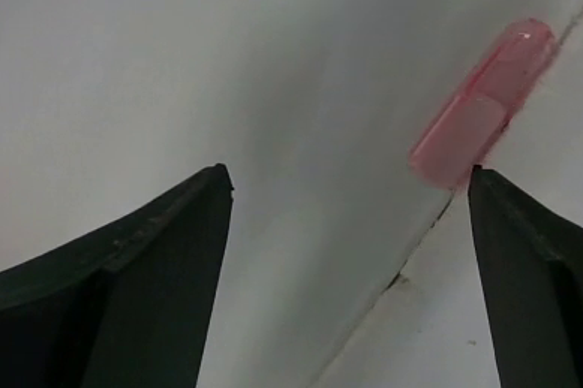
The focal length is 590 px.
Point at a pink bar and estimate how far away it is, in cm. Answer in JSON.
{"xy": [481, 122], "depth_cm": 25.3}
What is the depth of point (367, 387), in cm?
32.1
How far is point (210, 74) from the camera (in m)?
0.249
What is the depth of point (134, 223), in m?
0.103
